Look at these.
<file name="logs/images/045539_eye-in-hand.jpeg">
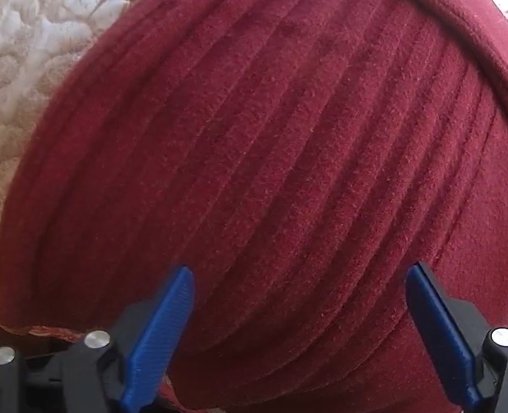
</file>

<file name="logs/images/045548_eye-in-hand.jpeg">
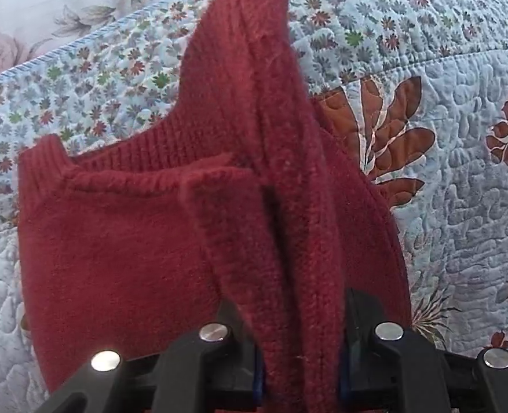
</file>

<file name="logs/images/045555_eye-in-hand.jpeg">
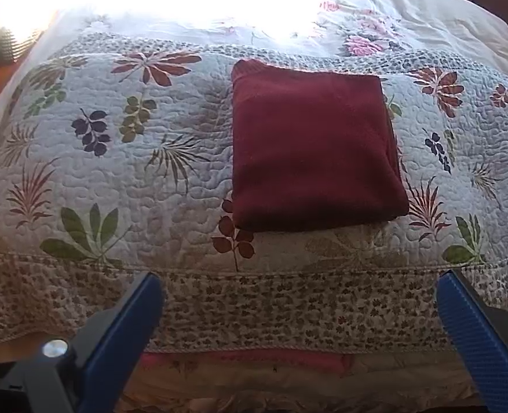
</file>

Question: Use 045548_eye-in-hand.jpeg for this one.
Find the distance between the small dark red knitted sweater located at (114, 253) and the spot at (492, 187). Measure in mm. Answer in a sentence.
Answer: A straight line from the small dark red knitted sweater located at (114, 253) to the spot at (492, 187) would be 348 mm long.

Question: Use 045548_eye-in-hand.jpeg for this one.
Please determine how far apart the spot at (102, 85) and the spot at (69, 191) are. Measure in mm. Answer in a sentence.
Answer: The estimated distance from the spot at (69, 191) to the spot at (102, 85) is 144 mm.

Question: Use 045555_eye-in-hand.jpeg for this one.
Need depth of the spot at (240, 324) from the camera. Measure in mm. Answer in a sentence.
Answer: From where the picture was taken, the spot at (240, 324) is about 527 mm away.

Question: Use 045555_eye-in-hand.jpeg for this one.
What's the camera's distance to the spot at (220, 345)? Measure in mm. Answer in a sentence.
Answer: The distance from the camera to the spot at (220, 345) is 539 mm.

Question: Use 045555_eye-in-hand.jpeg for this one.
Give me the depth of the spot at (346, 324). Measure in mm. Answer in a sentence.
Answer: Along the camera's viewing axis, the spot at (346, 324) is 516 mm out.

